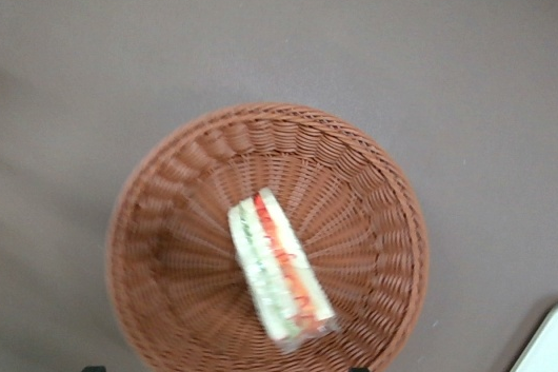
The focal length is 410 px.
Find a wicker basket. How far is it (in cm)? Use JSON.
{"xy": [181, 297], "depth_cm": 42.0}
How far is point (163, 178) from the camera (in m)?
0.379
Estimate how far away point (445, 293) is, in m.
0.434
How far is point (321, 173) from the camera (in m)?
0.403
